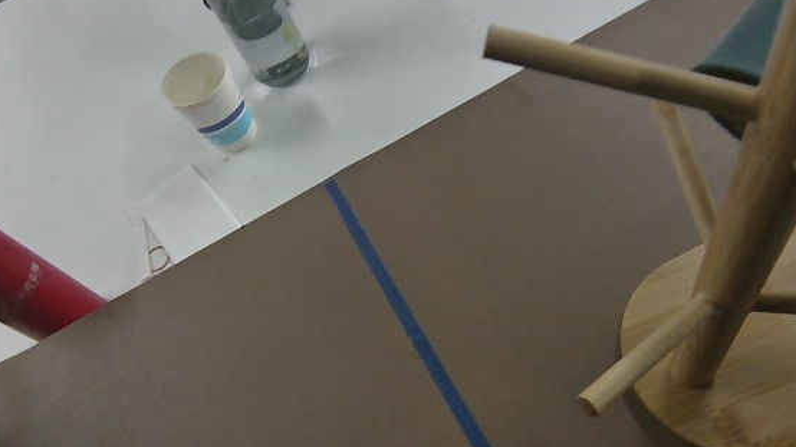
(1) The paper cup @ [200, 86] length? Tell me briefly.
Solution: The maximum extent of the paper cup @ [200, 86] is roughly 106 millimetres.
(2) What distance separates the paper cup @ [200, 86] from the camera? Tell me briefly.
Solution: From the lens, the paper cup @ [200, 86] is about 675 millimetres away.
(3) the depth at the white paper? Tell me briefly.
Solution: Along the camera's viewing axis, the white paper is 695 millimetres out.
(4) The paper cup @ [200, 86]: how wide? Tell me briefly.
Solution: The paper cup @ [200, 86] is roughly 58 millimetres across.
